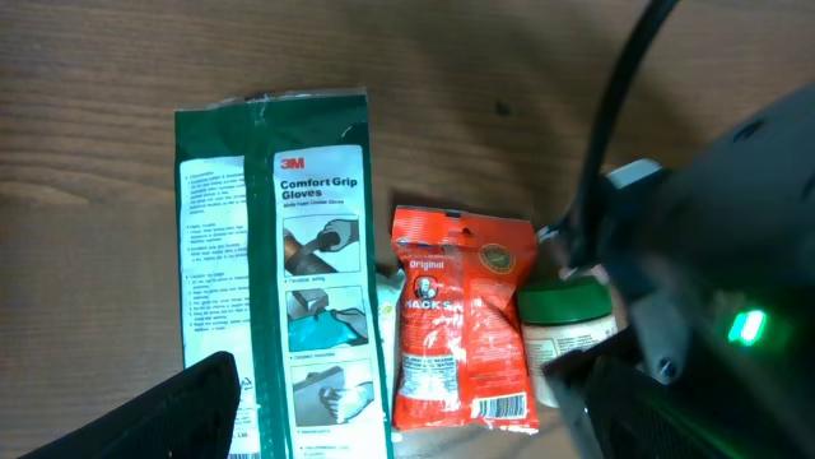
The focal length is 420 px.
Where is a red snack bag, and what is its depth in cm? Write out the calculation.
Location: (465, 253)
Edges: (464, 213), (466, 423)
Apparent size = √((466 − 464)² + (423 − 213)²) = 210 px
Real size ≈ 15.3 cm
Depth = focal length × real size ÷ apparent size = 420 × 15.3 ÷ 210 = 30.6 cm
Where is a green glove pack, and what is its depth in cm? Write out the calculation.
Location: (273, 153)
Edges: (180, 287), (374, 272)
Apparent size = √((374 − 180)² + (287 − 272)²) = 195 px
Real size ≈ 13.2 cm
Depth = focal length × real size ÷ apparent size = 420 × 13.2 ÷ 195 = 28.4 cm
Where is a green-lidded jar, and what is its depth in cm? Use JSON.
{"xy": [564, 306], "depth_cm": 28.1}
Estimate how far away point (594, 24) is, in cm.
37.7
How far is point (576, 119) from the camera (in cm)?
36.4
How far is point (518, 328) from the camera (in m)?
0.306
